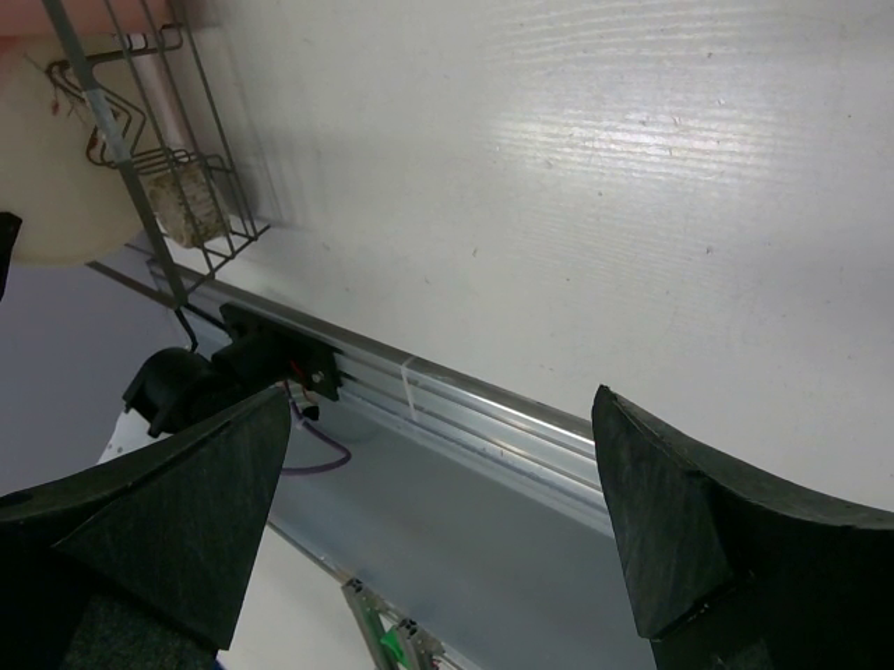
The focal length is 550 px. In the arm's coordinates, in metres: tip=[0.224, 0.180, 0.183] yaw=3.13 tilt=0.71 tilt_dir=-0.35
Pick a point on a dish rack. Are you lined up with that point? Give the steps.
Dish rack: at (187, 187)
Spot straight below the gripper: (684, 196)
Offset right in the image ~ -0.390 m
Offset up in the image ~ -0.079 m
Image right, in the arm's axes = (cos(yaw), sin(yaw)) = (cos(3.13), sin(3.13)) = (-1.000, 0.012)
Image up, in the arm's axes = (-sin(yaw), cos(yaw)) = (-0.012, -1.000)
Move = offset right * image right + offset up * image up = -0.390 * (-1.000, 0.012) + (-0.079) * (-0.012, -1.000) = (0.391, 0.074) m
New position = tip + move = (0.224, 0.180) + (0.391, 0.074) = (0.615, 0.254) m
Length of the move = sqrt(0.391**2 + 0.074**2) = 0.398 m
Lined up (within 0.02 m)? 0.398 >= 0.02, so no
